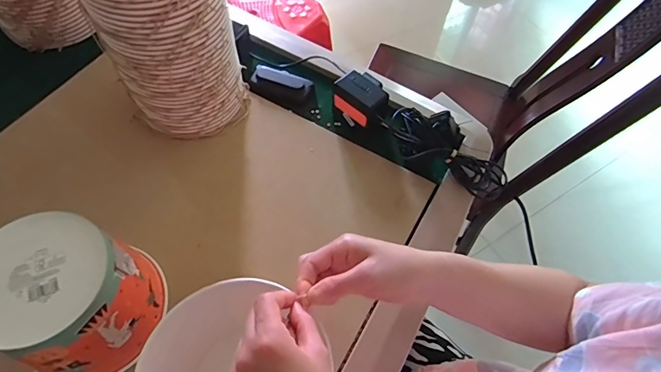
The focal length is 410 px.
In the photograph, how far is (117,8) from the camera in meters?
0.434

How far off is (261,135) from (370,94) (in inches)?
7.09

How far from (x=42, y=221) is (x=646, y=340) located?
21.10 inches

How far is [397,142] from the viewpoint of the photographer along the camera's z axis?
0.618 m

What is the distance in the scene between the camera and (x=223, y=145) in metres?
0.624

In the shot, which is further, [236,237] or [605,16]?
[605,16]

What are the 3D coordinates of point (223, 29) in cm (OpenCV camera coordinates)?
(-13.6, -20.0, 52.1)

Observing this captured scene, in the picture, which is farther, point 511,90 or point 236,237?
point 511,90

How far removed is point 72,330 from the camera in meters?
0.363

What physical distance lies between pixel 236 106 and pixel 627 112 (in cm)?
62.5

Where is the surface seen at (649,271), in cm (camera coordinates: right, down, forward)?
(163.9, 43.6, 209.2)

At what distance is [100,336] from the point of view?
39.3cm

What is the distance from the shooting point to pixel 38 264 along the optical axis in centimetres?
39.0

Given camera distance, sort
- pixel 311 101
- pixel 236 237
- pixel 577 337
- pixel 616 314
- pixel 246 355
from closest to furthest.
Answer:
1. pixel 246 355
2. pixel 616 314
3. pixel 577 337
4. pixel 236 237
5. pixel 311 101

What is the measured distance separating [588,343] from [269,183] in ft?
1.395

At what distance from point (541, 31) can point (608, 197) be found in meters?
0.874

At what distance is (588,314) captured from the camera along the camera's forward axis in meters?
0.375

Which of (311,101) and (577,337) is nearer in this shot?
(577,337)

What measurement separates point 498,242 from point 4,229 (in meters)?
1.295

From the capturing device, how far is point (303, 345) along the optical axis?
0.311 m

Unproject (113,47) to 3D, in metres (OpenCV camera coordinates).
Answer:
(-0.265, -0.169, 0.497)

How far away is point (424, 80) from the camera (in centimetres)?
117.6

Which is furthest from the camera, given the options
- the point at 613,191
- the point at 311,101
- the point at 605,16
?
the point at 613,191
